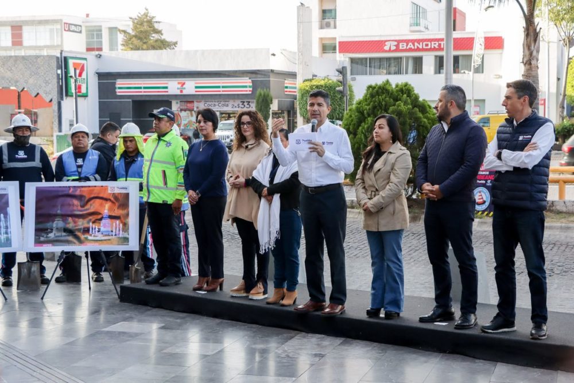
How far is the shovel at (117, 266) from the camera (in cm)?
905.5
